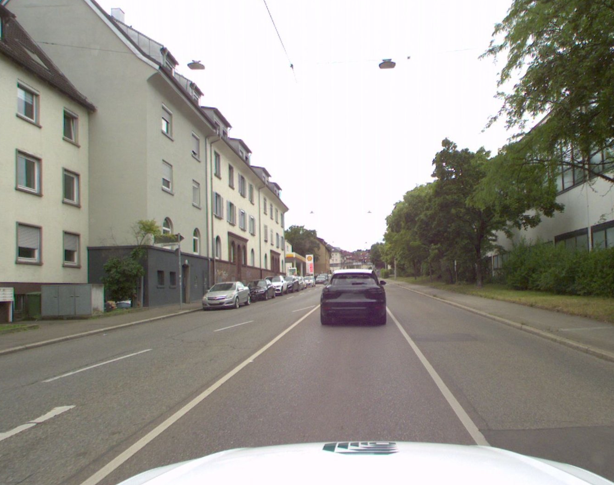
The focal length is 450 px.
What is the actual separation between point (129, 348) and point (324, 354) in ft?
16.4

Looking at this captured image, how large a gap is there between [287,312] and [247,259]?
82.4 feet

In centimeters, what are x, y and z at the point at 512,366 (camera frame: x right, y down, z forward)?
(331, 196, 677)

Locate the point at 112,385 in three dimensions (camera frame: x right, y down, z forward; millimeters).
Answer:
(-2797, 2084, 6758)

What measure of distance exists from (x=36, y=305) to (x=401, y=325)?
14.7 meters

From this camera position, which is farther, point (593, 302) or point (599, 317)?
point (593, 302)

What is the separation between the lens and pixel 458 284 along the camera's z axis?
115 ft

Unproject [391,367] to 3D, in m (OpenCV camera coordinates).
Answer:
(1.37, 1.98, 6.96)

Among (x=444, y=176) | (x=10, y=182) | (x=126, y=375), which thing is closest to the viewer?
(x=126, y=375)

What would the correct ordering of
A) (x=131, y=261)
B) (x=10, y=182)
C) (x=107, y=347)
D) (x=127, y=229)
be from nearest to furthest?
(x=107, y=347)
(x=10, y=182)
(x=131, y=261)
(x=127, y=229)

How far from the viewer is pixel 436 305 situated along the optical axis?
19885mm

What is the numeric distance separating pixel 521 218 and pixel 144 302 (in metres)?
23.7

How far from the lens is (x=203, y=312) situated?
2163 cm

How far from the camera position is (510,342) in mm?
8992

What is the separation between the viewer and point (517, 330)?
11.0 metres

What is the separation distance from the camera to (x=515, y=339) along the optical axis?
9.44m

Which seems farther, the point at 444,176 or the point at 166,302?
the point at 444,176

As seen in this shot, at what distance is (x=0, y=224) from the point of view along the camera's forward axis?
18412 mm

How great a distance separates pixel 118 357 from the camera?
9300mm

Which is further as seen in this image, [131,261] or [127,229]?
[127,229]

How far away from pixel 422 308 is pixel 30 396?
1472 centimetres

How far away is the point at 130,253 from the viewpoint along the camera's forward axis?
73.5 ft

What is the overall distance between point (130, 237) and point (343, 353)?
1785 cm
